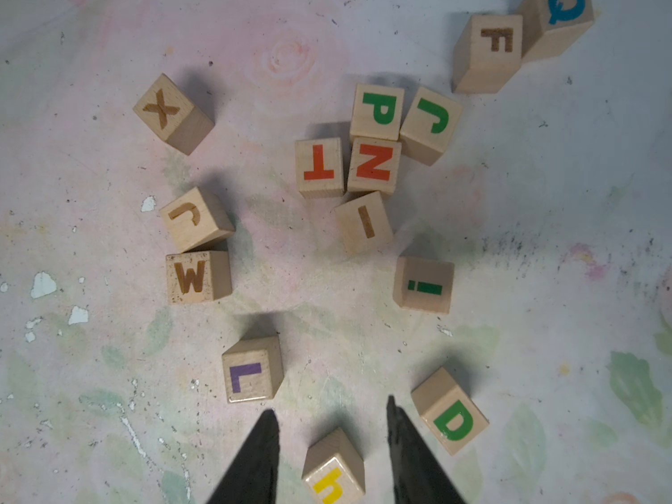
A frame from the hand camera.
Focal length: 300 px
**Question:** How far sideways, vertically and forward or back is the yellow-lettered cube at pixel [333, 470] from the tool tip in inches? A rough figure will do. Answer in JSON. Use signs: + is left and down and forward.
**Answer:** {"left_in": 0, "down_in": 4, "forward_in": 2}

